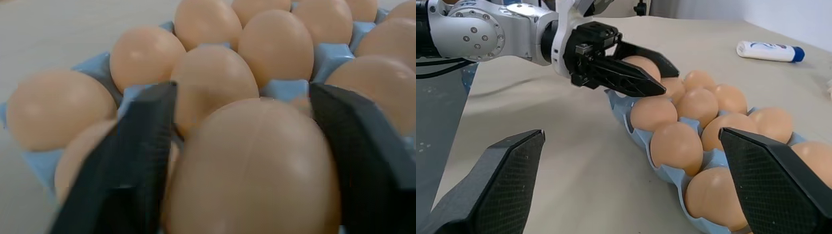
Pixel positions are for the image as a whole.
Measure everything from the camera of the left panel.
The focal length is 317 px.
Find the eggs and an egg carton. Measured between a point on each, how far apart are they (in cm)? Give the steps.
Eggs: pixel (255, 183), depth ≈ 6.7 cm
Egg carton: pixel (330, 58), depth ≈ 16.5 cm
Offset in the image plane ≈ 5.9 cm
Depth offset = 16.5 - 6.7 = 9.8 cm
Total distance = sqrt(offset in the image plane^2 + depth offset^2) = sqrt(5.9^2 + 9.8^2) = 11.4 cm
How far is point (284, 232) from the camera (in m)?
0.064
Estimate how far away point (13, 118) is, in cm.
11.9
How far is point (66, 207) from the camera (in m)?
0.059
